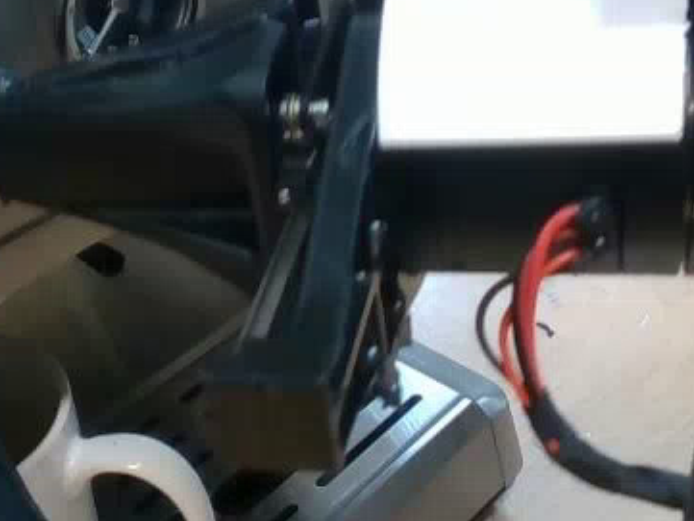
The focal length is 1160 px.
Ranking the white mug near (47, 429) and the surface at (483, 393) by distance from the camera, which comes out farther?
the surface at (483, 393)
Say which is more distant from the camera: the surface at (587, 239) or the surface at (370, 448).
the surface at (370, 448)
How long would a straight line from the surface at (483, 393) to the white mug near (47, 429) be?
0.205 m
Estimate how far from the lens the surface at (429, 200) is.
0.209 m
